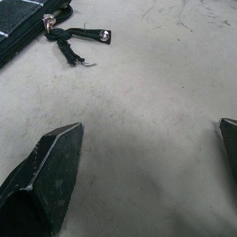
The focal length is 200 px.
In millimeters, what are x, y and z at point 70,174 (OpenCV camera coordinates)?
(-20, 25, 86)

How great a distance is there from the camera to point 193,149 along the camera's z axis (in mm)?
95

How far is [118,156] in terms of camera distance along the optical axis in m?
0.10

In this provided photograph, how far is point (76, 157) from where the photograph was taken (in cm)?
9.5

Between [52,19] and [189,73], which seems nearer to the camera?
[189,73]

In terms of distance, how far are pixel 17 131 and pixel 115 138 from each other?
0.177ft

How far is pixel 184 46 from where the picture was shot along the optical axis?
5.49 inches

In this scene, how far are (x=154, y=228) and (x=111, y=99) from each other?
0.07 meters

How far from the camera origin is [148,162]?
9.4cm

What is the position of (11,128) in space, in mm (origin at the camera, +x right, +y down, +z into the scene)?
(-59, 6, 112)

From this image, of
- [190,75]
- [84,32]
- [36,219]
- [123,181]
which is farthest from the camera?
[84,32]

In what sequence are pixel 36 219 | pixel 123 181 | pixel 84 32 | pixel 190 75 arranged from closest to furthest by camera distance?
pixel 36 219 → pixel 123 181 → pixel 190 75 → pixel 84 32

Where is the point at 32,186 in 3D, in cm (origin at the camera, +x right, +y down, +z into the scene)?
(-2.5, 2.0, 5.9)

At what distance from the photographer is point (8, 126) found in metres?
0.11

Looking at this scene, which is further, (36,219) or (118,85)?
(118,85)

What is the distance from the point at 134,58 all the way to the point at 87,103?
0.158ft

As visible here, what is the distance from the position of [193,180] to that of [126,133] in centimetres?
4.0

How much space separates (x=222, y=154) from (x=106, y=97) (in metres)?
0.07

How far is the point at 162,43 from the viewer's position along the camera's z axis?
0.14m

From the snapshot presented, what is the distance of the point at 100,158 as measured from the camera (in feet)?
0.32

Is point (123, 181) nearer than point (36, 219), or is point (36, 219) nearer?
point (36, 219)

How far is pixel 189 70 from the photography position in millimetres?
125

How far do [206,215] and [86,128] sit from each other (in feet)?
0.23
